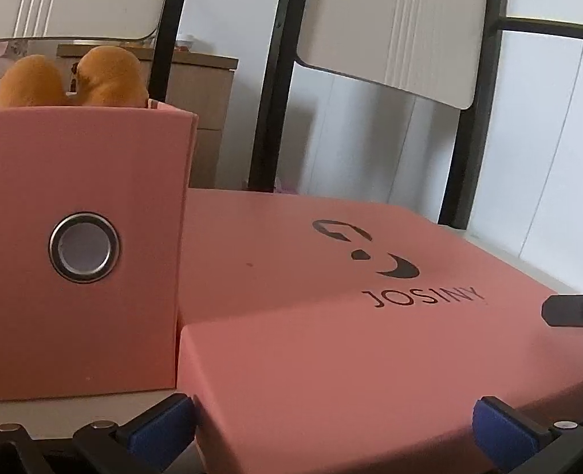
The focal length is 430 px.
the surface at column 501, row 75 vs the surface at column 564, row 360 nearer camera	the surface at column 564, row 360
range to the surface at column 412, row 36	530 millimetres
viewer distance to the surface at column 56, row 12	374 millimetres
straight-line distance the surface at column 172, row 196 to the surface at column 501, row 75	621 millimetres
nearer of the surface at column 518, row 214 and the surface at column 138, row 372	the surface at column 138, row 372
direct distance the surface at column 564, row 360–the surface at column 518, row 214	421 millimetres
estimated 3D distance, the surface at column 56, row 12 to the surface at column 138, row 372	419 millimetres
